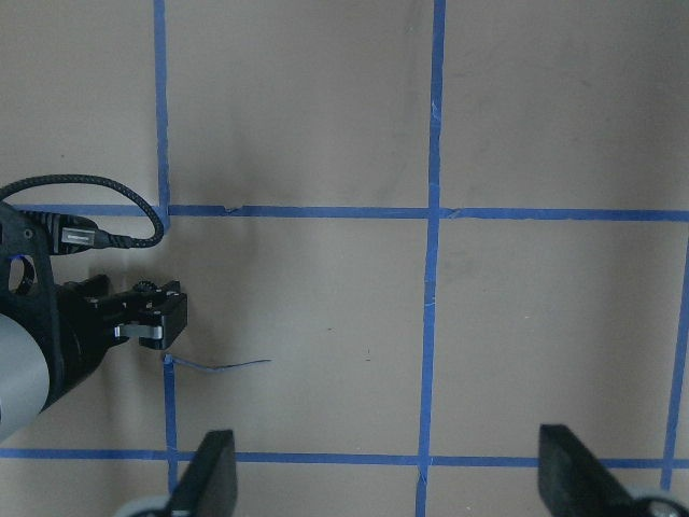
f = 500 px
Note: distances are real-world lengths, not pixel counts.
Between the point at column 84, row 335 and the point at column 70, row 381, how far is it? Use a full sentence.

The direct distance between the point at column 70, row 381 and the point at column 84, row 335 works out to 3.0 cm.

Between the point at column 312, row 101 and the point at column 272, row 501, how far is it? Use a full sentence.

The direct distance between the point at column 272, row 501 and the point at column 312, row 101 works out to 38.8 cm.

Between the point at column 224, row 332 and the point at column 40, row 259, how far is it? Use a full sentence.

The direct distance between the point at column 40, row 259 and the point at column 224, row 332 works out to 20.5 cm.

